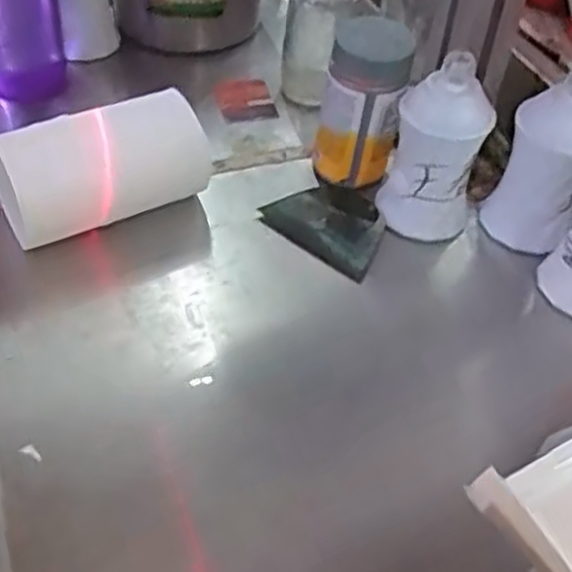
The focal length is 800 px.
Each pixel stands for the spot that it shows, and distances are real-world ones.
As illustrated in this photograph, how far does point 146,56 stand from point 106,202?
216mm

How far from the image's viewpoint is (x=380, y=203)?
532 mm

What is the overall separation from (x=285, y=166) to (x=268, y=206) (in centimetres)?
5.2

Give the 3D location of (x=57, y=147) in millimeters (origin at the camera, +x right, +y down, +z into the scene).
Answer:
(-144, -88, 488)

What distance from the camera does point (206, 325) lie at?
0.463m

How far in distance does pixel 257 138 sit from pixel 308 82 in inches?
3.29

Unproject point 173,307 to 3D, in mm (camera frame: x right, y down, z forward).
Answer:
(-68, 13, 477)

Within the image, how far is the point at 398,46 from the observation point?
48.4 centimetres

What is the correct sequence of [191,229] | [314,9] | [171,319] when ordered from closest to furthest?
[171,319], [191,229], [314,9]

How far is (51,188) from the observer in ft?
1.614

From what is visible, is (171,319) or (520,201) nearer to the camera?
(171,319)

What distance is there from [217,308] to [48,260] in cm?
11.8

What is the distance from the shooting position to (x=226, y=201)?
1.777ft

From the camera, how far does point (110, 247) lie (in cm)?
51.2

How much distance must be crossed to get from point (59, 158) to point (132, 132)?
0.182ft

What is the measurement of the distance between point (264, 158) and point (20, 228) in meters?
0.186

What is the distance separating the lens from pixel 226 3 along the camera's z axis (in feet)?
2.068

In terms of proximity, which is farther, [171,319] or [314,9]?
[314,9]

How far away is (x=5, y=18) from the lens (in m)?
0.597

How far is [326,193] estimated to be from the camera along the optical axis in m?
0.551

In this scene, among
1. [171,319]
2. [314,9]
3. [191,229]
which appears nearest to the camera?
[171,319]

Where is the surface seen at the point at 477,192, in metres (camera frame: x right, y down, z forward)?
(0.133, -0.067, 0.573)
